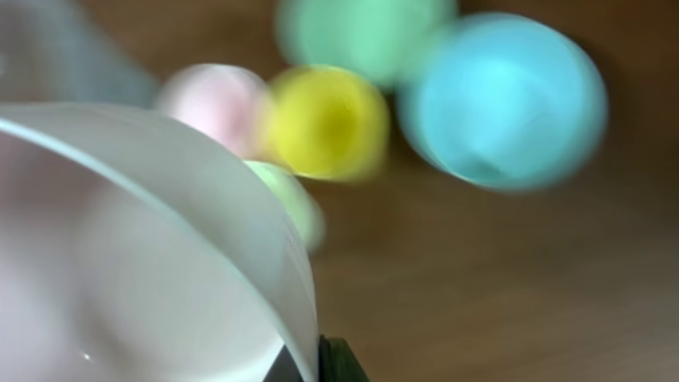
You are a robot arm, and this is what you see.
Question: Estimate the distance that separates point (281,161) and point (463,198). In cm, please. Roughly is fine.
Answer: Best guess: 15 centimeters.

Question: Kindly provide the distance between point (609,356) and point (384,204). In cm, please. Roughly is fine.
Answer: Roughly 19 centimeters.

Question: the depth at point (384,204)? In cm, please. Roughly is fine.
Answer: Estimated at 35 centimeters.

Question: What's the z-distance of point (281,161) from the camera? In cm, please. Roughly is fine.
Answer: 29 centimeters or so.

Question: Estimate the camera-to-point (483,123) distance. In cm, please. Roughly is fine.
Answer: Close to 34 centimeters.

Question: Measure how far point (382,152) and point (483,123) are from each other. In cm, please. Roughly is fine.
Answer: Roughly 8 centimeters.

